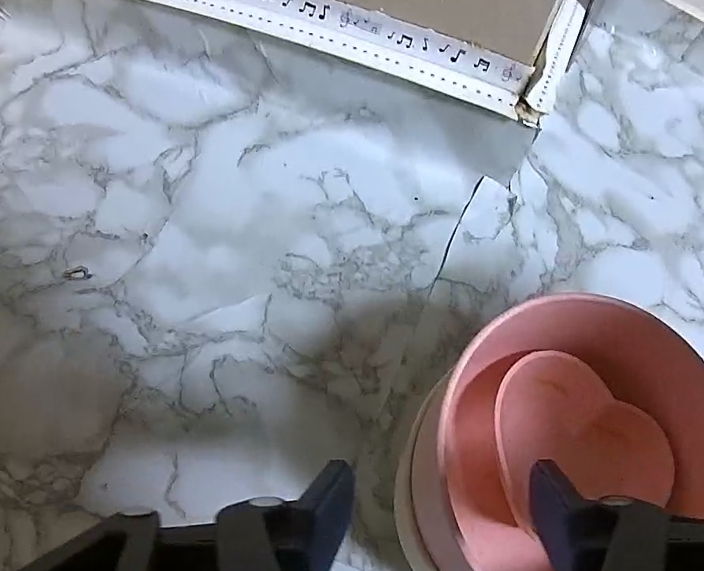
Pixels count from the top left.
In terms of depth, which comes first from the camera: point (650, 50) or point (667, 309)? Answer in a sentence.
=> Of point (650, 50) and point (667, 309), the one in front from the camera's view is point (667, 309).
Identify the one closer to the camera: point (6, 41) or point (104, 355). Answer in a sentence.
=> In the comparison between point (6, 41) and point (104, 355), the closer to the camera is point (104, 355).
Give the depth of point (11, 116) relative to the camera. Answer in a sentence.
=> Point (11, 116) lies at roughly 33 centimetres from the camera.
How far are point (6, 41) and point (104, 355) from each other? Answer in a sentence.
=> The straight-line distance between point (6, 41) and point (104, 355) is 29 centimetres.
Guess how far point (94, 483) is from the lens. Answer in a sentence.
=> Point (94, 483) appears at a camera distance of 22 centimetres.
